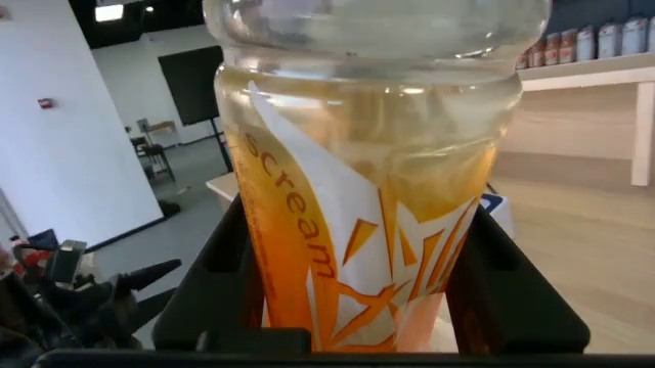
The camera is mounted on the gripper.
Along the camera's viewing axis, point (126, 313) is 45.1 centimetres out.
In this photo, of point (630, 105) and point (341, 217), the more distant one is point (630, 105).
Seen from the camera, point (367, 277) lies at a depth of 7.4 centimetres.
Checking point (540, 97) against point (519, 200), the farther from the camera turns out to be point (540, 97).
